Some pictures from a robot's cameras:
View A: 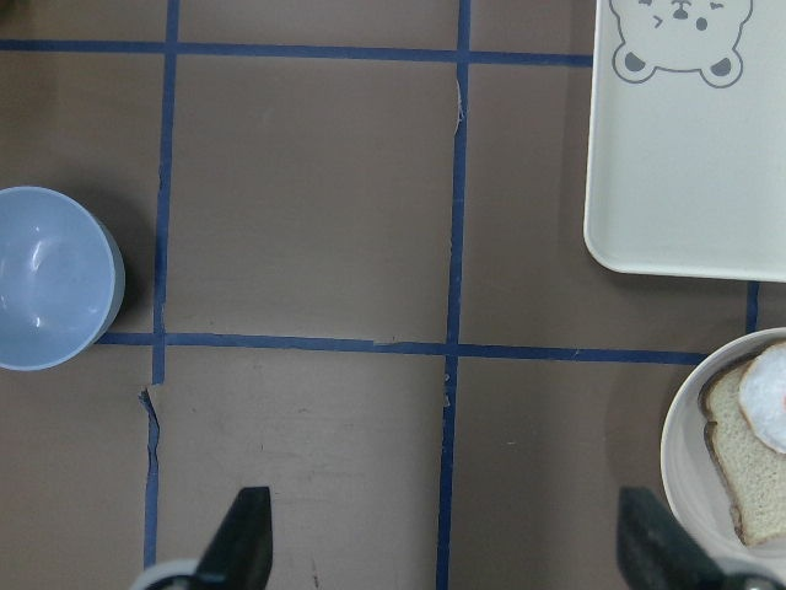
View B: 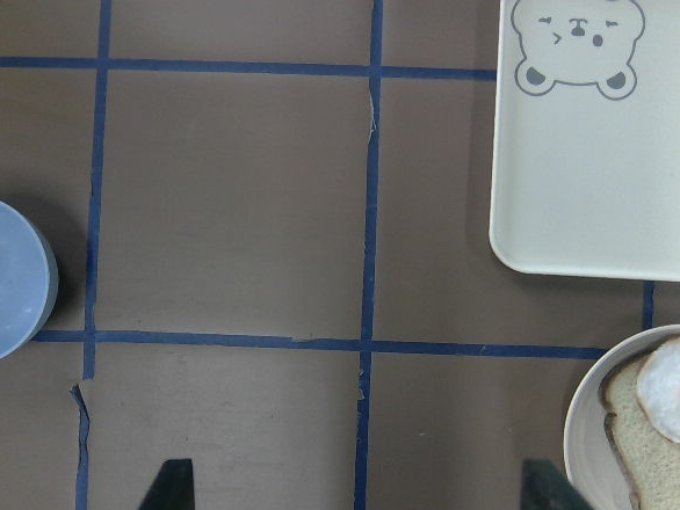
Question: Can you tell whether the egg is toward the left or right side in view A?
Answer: Right.

